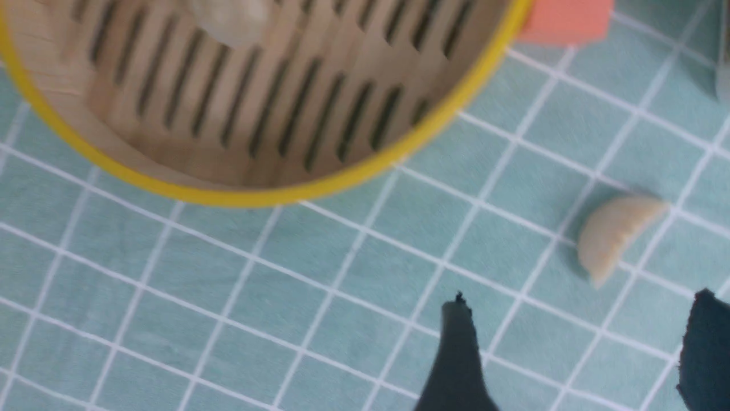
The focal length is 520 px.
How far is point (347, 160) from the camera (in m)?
0.25
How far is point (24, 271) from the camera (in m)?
0.29
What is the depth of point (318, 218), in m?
0.28
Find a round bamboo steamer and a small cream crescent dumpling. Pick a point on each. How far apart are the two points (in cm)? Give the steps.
Round bamboo steamer: pixel (259, 124), depth ≈ 25.2 cm
Small cream crescent dumpling: pixel (617, 223), depth ≈ 27.2 cm
Difference in the image plane ≈ 18.9 cm
Depth difference = 27.2 − 25.2 = 2.0 cm
Total distance = √(difference in the image plane² + depth difference²) = √(18.9² + 2.0²) = 19.0 cm
